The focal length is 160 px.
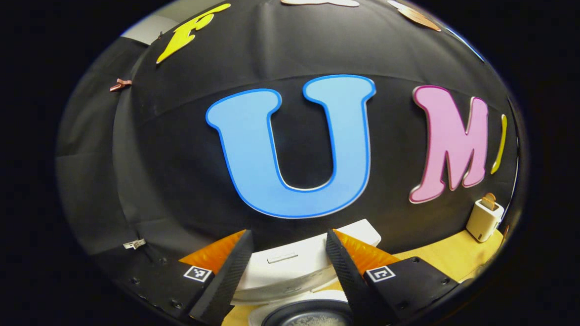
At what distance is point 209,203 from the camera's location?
38.1cm

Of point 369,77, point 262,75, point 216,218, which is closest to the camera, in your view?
point 369,77

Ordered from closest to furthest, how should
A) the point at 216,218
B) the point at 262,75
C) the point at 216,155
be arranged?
1. the point at 262,75
2. the point at 216,155
3. the point at 216,218

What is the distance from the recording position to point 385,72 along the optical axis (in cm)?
21.7

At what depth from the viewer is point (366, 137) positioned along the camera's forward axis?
0.27 meters

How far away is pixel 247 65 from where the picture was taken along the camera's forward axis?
26.2 centimetres

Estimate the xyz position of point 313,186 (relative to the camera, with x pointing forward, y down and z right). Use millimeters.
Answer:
(315, 54, 49)

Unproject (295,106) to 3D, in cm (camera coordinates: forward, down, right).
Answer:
(27.1, -11.6, 1.0)

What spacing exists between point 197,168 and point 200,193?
86 mm

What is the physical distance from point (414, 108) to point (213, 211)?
569 mm

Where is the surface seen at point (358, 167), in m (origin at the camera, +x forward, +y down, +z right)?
(0.287, 0.009, 0.133)

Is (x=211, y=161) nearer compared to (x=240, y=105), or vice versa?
(x=240, y=105)

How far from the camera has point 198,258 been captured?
8.3cm

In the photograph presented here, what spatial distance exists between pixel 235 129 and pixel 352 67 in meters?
0.27

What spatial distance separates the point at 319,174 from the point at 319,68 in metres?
0.23

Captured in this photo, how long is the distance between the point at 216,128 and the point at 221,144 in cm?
4.0

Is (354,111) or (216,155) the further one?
(216,155)

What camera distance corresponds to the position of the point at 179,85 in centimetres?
29.3

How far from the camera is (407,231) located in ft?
1.10

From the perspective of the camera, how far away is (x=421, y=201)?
0.29m

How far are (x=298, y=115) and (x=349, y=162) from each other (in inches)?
5.49

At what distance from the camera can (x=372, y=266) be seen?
7.2 cm

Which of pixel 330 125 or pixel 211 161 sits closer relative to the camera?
pixel 330 125
